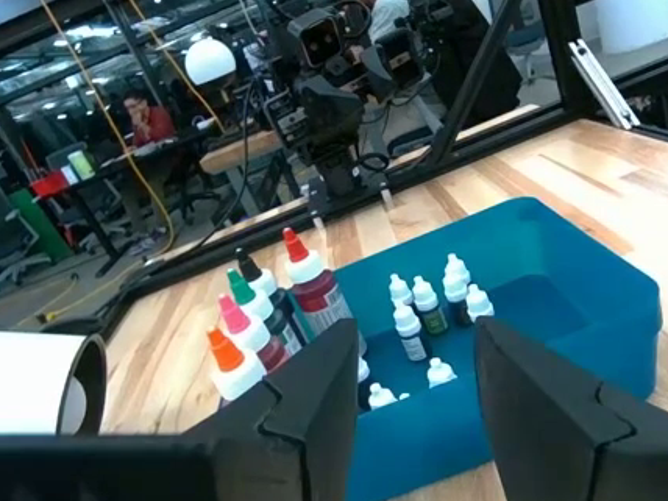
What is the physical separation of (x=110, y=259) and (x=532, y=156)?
133.43 inches

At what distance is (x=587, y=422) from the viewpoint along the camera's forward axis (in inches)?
2.37

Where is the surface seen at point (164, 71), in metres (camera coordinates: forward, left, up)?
(3.465, 1.121, 1.197)

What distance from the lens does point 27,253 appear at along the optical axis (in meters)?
3.73

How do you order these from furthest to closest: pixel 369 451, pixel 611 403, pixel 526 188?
pixel 526 188 > pixel 369 451 > pixel 611 403

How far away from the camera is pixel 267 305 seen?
36.0 cm

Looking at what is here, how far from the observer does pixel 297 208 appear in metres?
0.82

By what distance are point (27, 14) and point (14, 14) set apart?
0.12 metres

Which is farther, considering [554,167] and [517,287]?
[554,167]

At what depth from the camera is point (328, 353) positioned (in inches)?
3.40

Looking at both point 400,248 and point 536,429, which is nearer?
point 536,429

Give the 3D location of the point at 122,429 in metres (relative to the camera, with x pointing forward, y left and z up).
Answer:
(0.467, 0.189, -0.162)

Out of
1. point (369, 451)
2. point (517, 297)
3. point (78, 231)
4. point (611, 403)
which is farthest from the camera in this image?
point (78, 231)

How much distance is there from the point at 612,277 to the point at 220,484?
317mm

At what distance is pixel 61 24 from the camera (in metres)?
3.31

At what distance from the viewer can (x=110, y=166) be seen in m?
3.47

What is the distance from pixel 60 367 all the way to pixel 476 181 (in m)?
0.52

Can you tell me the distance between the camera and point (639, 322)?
240mm

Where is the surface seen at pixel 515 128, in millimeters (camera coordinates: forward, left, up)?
(748, -277, 185)

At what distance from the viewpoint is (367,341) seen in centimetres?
43.5

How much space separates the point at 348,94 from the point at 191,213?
9.854 feet

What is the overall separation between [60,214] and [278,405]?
4.10 metres
